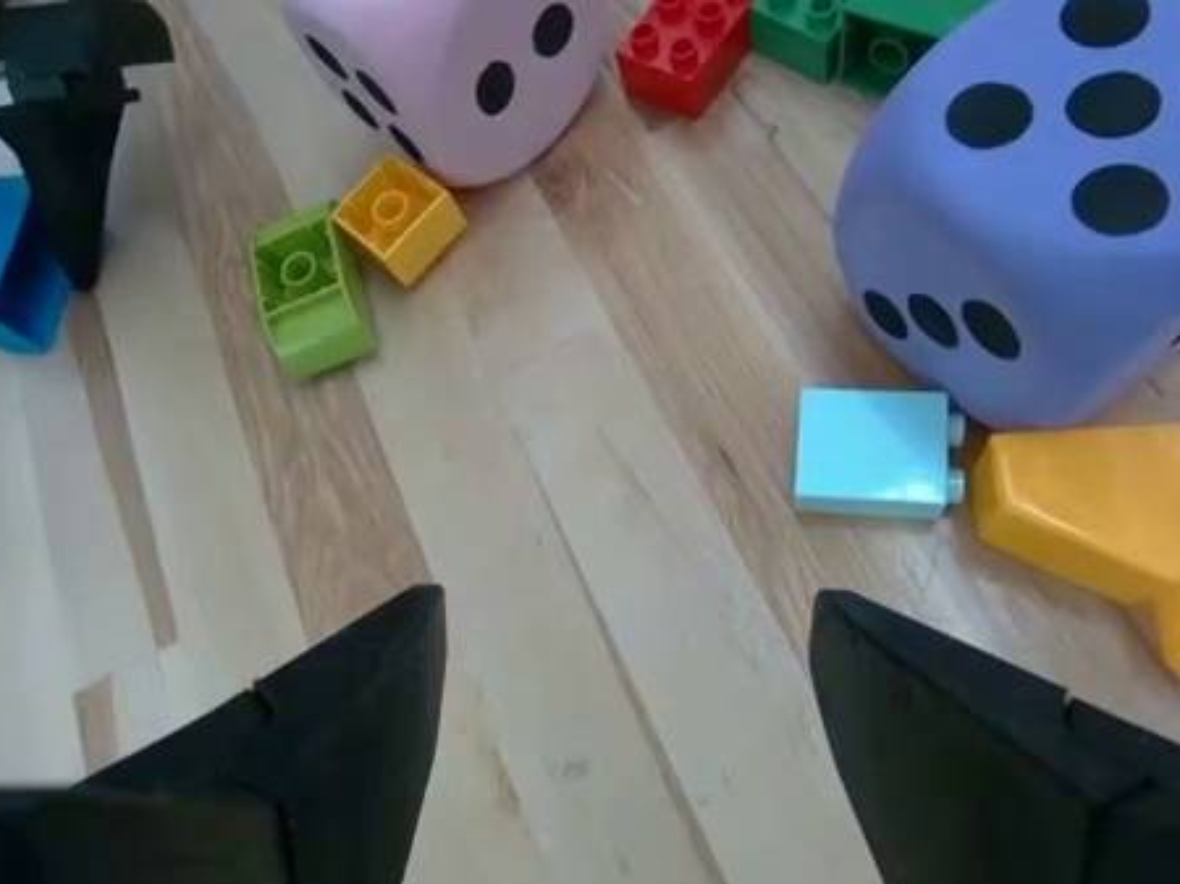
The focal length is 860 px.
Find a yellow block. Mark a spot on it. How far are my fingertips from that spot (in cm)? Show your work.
Where the fingertips would meet: pixel (636, 622), depth ≈ 10.9 cm
Yellow block: pixel (1152, 512), depth ≈ 19.3 cm
Forward = object depth − fingertip depth = 19.3 − 10.9 = 8.4 cm
Right of the fingertips ≈ 12.6 cm
Down from the fingertips ≈ -1.0 cm
Total distance = √(forward² + right² + down²) = √(8.4² + 12.6² + (-1.0)²) = 15.2 cm
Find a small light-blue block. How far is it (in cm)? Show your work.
Location: (874, 452)
Opposite edges: (794, 449), (959, 457)
Apparent size = √((959 − 794)² + (457 − 449)²) = 165 px
Actual size ≈ 4.4 cm
Distance = focal length × actual size / apparent size = 860 × 4.4 / 165 = 22.9 cm
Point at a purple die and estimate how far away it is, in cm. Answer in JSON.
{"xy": [1089, 195], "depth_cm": 17.1}
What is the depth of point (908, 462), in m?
0.226
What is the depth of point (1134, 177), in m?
0.170
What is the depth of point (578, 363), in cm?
27.9
